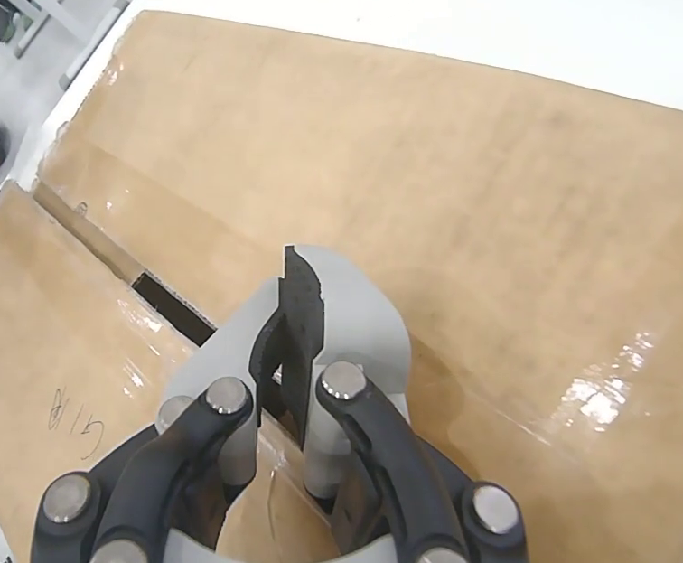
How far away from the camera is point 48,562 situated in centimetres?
5.6

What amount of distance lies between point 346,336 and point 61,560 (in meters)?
0.063

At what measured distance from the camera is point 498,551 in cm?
6.6

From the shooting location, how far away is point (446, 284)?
0.122 metres

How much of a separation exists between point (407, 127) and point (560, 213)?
0.171ft

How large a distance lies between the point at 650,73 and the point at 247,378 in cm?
31.5

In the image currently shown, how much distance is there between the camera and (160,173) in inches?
7.16

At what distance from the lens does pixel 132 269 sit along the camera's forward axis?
0.173 metres

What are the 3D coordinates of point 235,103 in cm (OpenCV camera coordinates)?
(-4.5, -7.3, 17.3)

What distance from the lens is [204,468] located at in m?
0.075

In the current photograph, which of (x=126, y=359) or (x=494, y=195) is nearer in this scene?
(x=494, y=195)

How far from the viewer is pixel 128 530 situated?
0.191ft

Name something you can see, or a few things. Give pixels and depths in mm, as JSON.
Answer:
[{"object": "box", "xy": [495, 200], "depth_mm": 122}]

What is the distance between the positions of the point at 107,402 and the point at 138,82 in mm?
157

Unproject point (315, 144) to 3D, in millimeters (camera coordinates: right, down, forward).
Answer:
(-10, -48, 151)

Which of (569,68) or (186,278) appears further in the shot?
(569,68)

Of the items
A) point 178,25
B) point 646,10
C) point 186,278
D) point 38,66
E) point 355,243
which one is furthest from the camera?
point 38,66

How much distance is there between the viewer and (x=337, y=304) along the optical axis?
9.9 centimetres
